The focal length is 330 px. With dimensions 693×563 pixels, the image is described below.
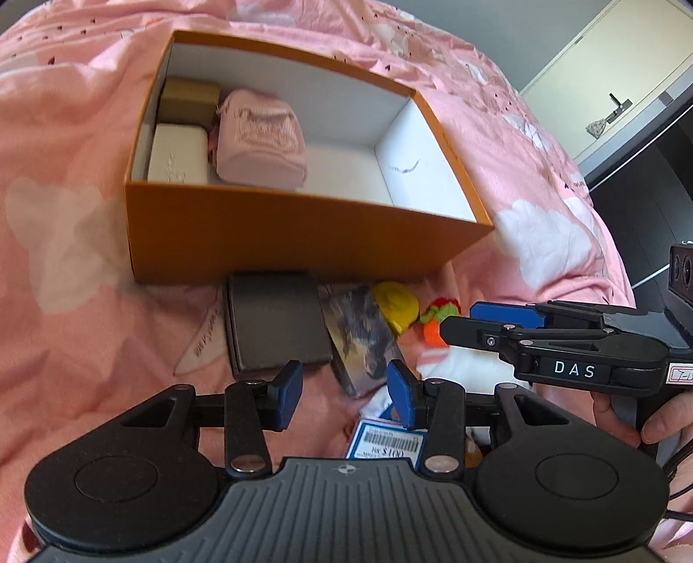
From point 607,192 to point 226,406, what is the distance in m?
2.429

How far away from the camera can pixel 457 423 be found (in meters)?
0.075

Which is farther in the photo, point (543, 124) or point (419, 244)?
point (543, 124)

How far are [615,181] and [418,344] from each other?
2225 mm

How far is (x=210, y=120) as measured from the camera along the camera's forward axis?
28.1cm

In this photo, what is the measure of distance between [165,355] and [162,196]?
0.112m

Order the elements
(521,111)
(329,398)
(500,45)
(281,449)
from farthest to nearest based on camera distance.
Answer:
(500,45) → (521,111) → (329,398) → (281,449)

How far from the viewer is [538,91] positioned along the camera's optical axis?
1951 mm

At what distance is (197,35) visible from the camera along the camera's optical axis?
22.7 centimetres

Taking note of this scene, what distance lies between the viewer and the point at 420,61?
2.495 ft

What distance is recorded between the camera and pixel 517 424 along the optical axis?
68mm

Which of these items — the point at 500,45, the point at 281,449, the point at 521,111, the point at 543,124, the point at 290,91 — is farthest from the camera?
the point at 543,124

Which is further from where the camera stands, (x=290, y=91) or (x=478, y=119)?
(x=478, y=119)

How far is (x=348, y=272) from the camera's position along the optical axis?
297 mm

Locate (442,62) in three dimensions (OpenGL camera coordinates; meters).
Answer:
(0.306, 0.703, -0.853)

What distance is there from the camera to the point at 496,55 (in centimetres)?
182.8

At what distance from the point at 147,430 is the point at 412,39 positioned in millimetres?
1010

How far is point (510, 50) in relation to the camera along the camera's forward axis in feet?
5.781

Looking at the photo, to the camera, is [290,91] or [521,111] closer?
[290,91]

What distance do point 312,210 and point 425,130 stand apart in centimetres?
24.0

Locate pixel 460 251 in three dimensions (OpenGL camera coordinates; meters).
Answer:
(0.113, 0.031, -0.314)

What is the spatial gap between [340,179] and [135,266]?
0.850ft

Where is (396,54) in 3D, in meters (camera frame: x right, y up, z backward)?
(0.116, 0.528, -0.628)
